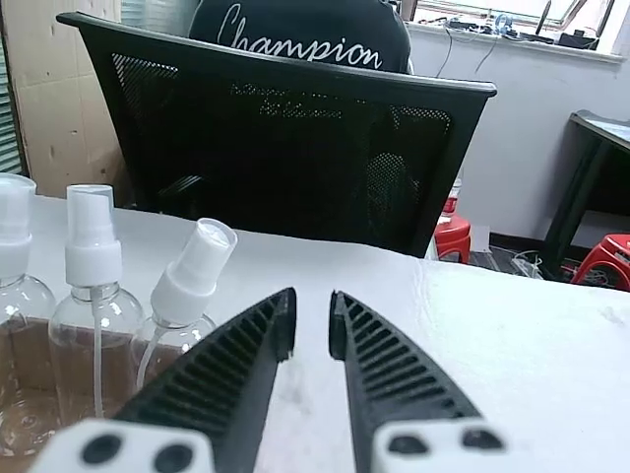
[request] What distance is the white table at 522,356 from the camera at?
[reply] 0.367 metres
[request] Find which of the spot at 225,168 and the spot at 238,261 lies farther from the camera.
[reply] The spot at 225,168
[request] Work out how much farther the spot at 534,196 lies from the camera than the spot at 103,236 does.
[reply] 1.894 metres
